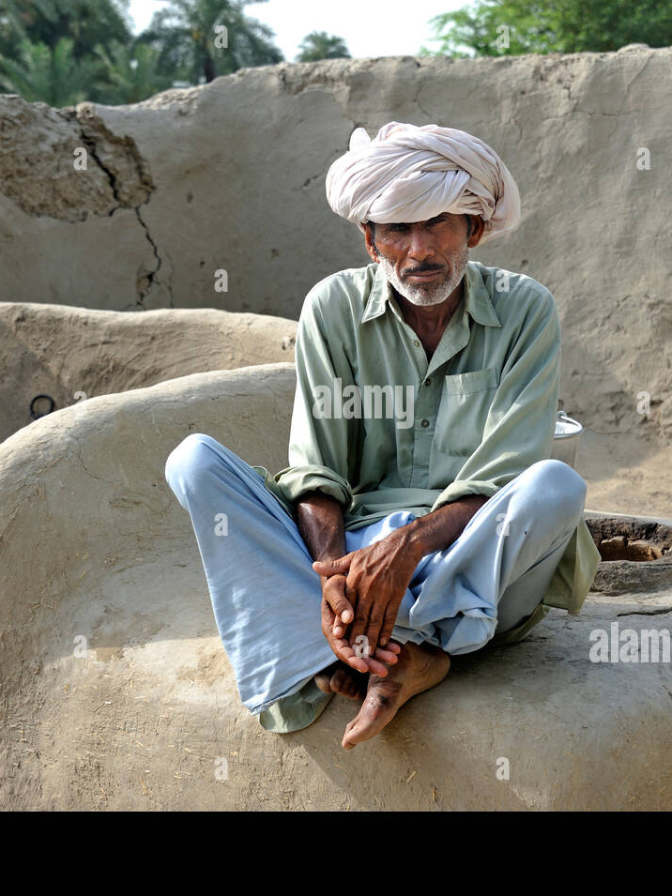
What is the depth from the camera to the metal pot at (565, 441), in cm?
417.6
